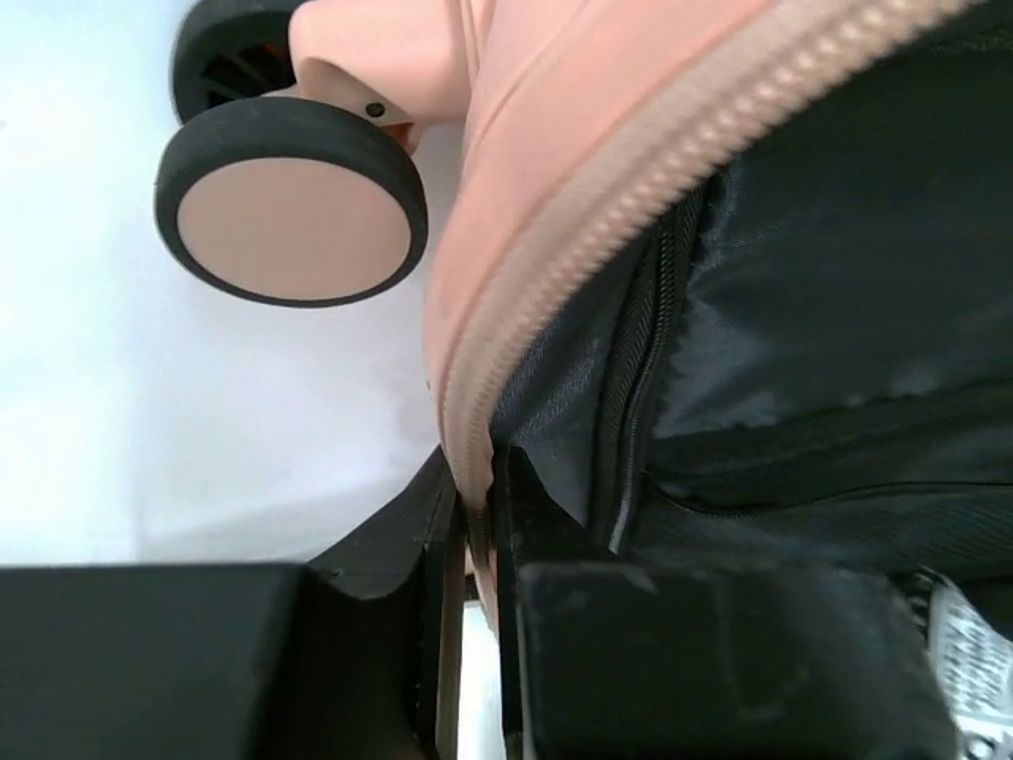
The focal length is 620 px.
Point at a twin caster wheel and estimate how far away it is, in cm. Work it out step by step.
Location: (290, 201)
Edges: (165, 153), (405, 153)
Apparent size = 405 − 165 = 240 px
Actual size ≈ 5.9 cm
Distance = focal length × actual size / apparent size = 620 × 5.9 / 240 = 15.2 cm
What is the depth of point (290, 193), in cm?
16.0
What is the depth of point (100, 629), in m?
0.032
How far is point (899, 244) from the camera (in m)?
0.214
